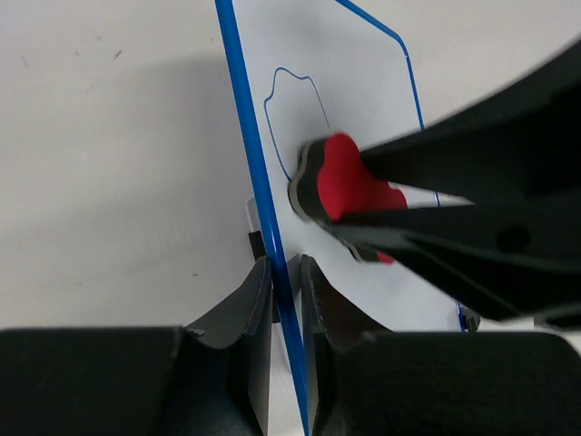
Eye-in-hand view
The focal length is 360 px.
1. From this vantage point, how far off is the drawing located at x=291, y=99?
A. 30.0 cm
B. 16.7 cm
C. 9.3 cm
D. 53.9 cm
B
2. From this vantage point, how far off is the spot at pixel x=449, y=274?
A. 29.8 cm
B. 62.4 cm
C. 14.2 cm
C
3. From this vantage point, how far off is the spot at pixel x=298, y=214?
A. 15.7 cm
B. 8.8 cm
A
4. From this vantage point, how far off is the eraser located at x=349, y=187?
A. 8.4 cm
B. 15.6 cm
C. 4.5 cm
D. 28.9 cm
B
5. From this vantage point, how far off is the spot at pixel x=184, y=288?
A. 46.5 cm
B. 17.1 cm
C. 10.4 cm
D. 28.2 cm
D
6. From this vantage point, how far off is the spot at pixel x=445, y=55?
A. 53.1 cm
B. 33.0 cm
B
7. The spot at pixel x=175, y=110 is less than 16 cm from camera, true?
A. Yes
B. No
B
